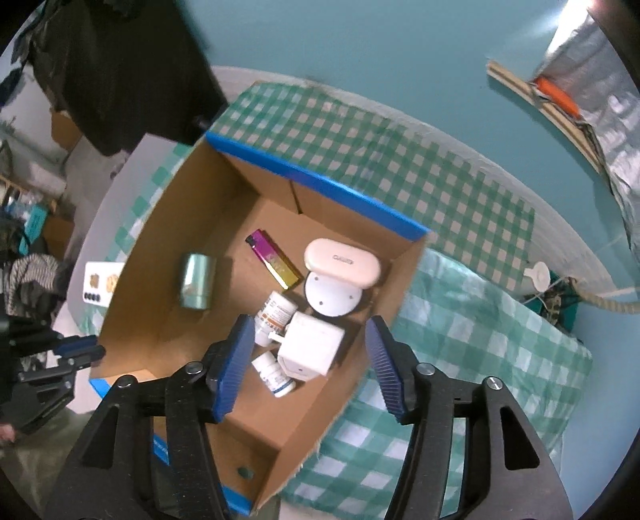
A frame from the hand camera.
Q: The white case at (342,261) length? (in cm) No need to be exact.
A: 8 centimeters
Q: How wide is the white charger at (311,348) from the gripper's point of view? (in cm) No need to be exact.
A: 6 centimeters
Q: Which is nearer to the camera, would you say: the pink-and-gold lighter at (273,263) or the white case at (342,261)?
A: the white case
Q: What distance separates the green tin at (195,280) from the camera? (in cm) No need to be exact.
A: 25 centimeters
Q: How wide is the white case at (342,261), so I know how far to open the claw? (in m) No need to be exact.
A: 0.03 meters
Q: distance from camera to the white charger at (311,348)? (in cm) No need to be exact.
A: 22 centimeters
